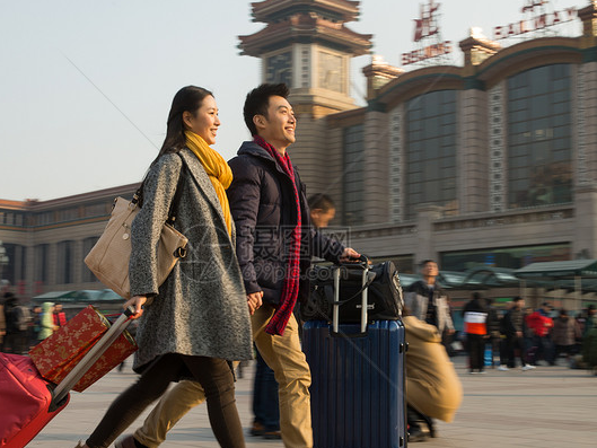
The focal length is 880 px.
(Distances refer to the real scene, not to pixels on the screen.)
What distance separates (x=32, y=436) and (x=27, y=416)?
0.81 ft

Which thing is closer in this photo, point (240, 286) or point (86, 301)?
point (240, 286)

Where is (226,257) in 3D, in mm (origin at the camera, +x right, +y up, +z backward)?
(-307, -144, -3730)

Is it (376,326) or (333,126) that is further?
(333,126)

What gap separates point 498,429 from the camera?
6.76 m

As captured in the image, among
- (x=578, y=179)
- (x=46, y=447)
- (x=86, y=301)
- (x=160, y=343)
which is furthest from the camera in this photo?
(x=578, y=179)

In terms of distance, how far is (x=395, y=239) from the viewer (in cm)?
4665

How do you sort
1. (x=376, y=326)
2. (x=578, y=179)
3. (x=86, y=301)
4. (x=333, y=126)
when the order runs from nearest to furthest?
(x=376, y=326)
(x=86, y=301)
(x=578, y=179)
(x=333, y=126)

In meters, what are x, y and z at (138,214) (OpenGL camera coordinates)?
(-0.66, 0.04, -3.63)

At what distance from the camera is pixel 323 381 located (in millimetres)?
4550

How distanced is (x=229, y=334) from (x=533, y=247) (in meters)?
38.2

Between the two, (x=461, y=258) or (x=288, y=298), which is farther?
(x=461, y=258)

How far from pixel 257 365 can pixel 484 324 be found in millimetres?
12315

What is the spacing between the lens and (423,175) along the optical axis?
56.6 meters

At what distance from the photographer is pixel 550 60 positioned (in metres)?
50.1

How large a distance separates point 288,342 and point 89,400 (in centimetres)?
594

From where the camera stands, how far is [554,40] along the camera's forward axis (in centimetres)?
4920

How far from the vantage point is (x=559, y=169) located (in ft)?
163

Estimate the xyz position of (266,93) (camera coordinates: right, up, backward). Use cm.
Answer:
(-15, 63, -427)

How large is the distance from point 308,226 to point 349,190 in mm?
58352

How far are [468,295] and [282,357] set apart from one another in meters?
35.6

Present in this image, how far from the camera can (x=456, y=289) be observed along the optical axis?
3763 cm

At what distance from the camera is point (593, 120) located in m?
48.2
